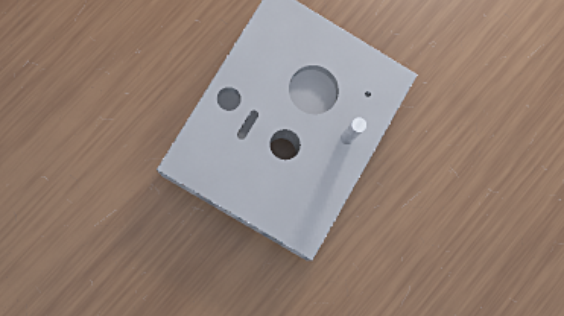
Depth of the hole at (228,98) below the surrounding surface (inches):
0.4 inches
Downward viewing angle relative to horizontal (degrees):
78°
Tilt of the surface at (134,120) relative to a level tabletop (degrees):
0°
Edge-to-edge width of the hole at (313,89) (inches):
1.3 inches
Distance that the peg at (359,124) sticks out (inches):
1.5 inches
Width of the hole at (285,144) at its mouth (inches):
0.8 inches
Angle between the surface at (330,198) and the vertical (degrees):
90°
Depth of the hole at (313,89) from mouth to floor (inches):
0.4 inches
